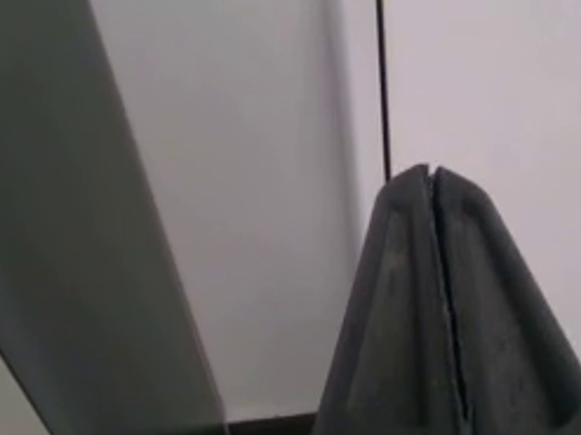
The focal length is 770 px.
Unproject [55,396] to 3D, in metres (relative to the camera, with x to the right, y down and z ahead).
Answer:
(-0.091, 0.070, 0.311)

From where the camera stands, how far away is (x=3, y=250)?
281 mm

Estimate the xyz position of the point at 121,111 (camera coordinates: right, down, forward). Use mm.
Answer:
(-96, -61, 455)

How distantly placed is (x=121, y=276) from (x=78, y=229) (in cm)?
6.5

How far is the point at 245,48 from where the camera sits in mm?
436

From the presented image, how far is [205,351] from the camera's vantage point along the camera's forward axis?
2.035 feet

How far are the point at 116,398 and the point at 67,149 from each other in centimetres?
12.5

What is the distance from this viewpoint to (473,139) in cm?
27.9

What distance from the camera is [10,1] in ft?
1.03

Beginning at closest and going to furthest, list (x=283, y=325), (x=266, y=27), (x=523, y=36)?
(x=523, y=36) < (x=266, y=27) < (x=283, y=325)

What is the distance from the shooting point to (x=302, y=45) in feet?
1.43

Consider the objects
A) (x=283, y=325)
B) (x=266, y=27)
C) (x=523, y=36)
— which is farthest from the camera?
(x=283, y=325)

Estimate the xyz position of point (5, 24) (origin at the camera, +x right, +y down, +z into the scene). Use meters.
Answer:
(-0.108, -0.074, 0.309)

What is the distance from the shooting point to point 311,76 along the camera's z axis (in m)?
0.45

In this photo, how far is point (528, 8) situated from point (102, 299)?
0.24 meters

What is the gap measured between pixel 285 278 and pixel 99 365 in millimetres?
209

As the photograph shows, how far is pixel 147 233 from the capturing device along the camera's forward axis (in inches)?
18.98

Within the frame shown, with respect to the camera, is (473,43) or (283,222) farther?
(283,222)

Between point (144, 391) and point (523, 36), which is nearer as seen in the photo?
point (523, 36)

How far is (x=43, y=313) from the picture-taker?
31.0 cm

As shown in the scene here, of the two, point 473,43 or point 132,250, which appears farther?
point 132,250

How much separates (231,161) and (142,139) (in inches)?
2.14
